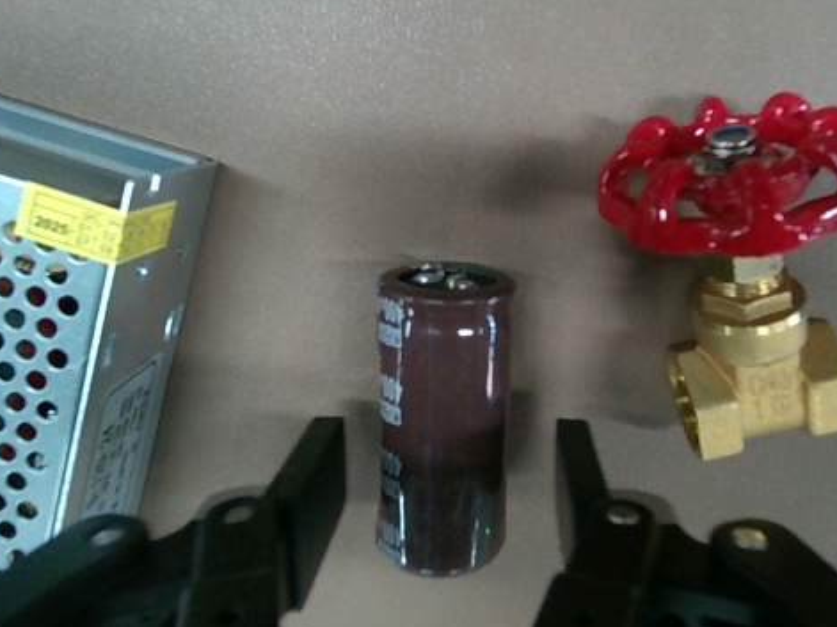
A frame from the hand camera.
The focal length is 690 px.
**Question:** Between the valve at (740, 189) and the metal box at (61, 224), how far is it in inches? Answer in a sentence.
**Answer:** It's about 4.7 inches.

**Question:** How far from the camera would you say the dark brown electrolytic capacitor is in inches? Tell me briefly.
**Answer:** Somewhere near 5.3 inches.

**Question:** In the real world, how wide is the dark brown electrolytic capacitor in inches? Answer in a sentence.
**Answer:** I'd say 1.0 inches.

